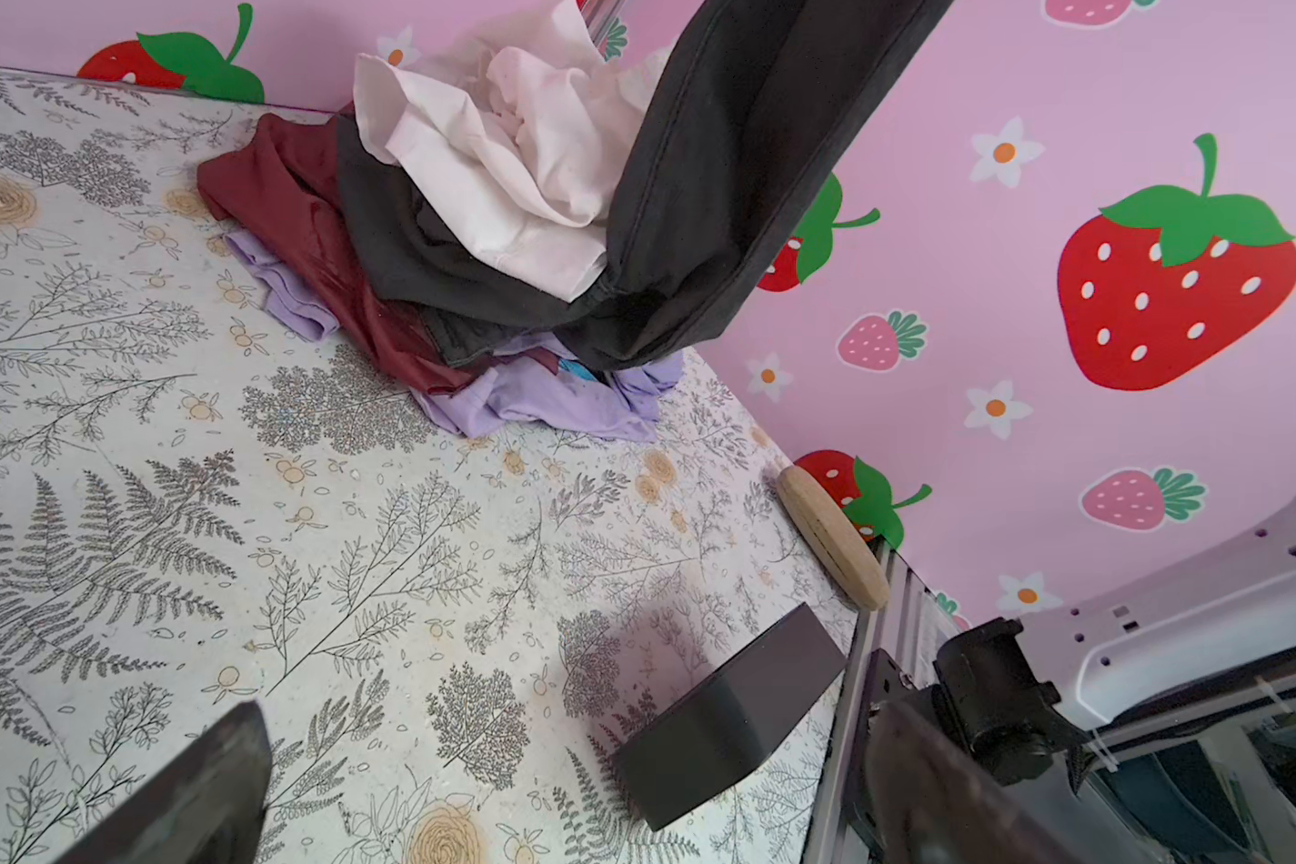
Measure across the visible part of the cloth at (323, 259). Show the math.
Physical size ~ 19.1 cm
Edges: (253, 135), (389, 374)
Apparent size = sqrt((389 - 253)**2 + (374 - 135)**2) = 275 px
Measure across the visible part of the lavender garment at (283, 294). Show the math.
Physical size ~ 9.5 cm
Edges: (224, 239), (326, 334)
Apparent size = sqrt((326 - 224)**2 + (334 - 239)**2) = 139 px
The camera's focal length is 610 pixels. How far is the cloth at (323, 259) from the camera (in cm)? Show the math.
Distance = focal length * physical size / apparent size = 610 * 19.1 / 275 = 42.4 cm
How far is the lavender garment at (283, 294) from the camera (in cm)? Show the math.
Distance = focal length * physical size / apparent size = 610 * 9.5 / 139 = 41.7 cm
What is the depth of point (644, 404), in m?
0.59
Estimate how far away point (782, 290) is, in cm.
77.7
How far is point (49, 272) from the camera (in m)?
0.34
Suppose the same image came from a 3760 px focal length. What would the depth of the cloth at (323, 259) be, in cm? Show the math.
Distance = focal length * physical size / apparent size = 3760 * 19.1 / 275 = 261.1 cm
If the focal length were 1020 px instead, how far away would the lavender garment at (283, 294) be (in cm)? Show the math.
Distance = focal length * physical size / apparent size = 1020 * 9.5 / 139 = 69.7 cm
